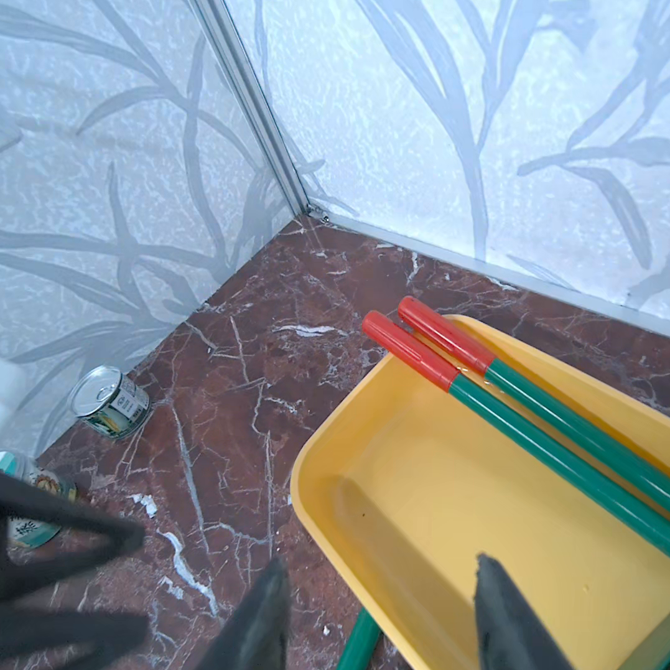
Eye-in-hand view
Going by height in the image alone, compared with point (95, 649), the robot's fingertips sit higher.
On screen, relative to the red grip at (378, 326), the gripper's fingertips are lower.
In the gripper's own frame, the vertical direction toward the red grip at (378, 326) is down.
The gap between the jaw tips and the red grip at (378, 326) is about 33.9 cm.
